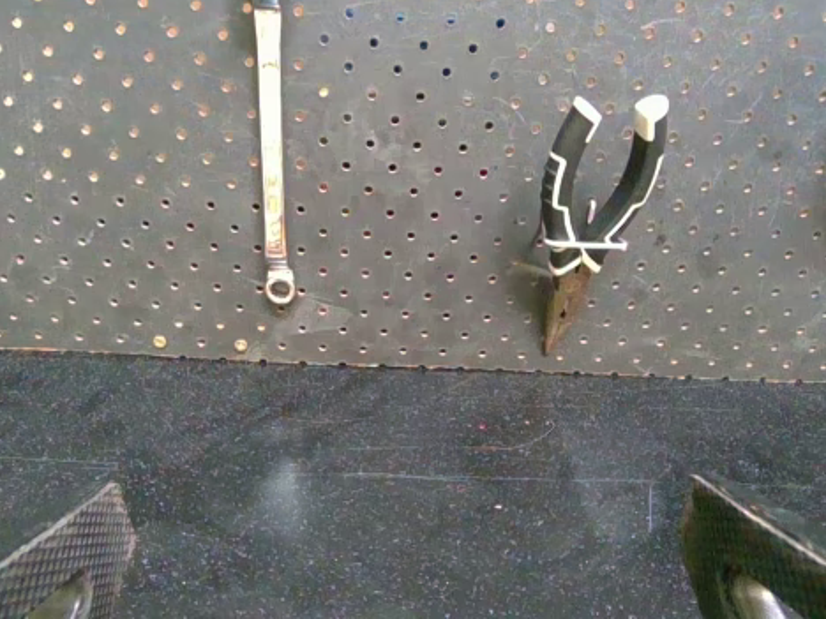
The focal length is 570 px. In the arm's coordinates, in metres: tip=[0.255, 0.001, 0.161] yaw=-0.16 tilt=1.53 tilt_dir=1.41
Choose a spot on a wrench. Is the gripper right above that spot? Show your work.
Wrench: pixel (270, 143)
Spot straight below the gripper: below the picture
Offset right in the picture ~ -0.083 m
Offset up in the picture ~ 0.248 m
Picture right, in the arm's axes = (cos(yaw), sin(yaw)) = (cos(-0.16), sin(-0.16)) = (0.987, -0.159)
Picture up, in the arm's axes = (-sin(yaw), cos(yaw)) = (0.159, 0.987)
Move = offset right * picture right + offset up * picture up = -0.083 * (0.987, -0.159) + 0.248 * (0.159, 0.987) = (-0.042, 0.258) m
New position = tip + move = (0.255, 0.001) + (-0.042, 0.258) = (0.213, 0.259) m
Distance to move = sqrt((-0.042)**2 + 0.258**2) = 0.261 m
Lined up (within 0.02 m)? 0.261 >= 0.02, so no
